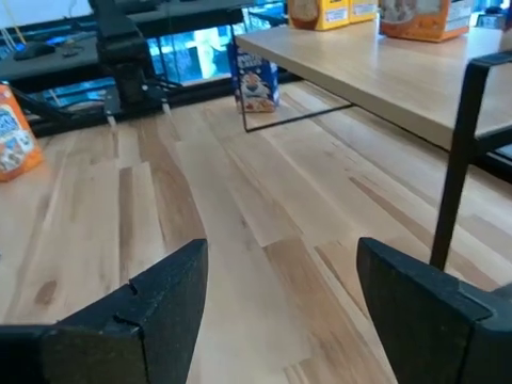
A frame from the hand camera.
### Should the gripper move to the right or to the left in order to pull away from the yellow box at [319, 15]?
left

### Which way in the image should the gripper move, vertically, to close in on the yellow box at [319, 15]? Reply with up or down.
up

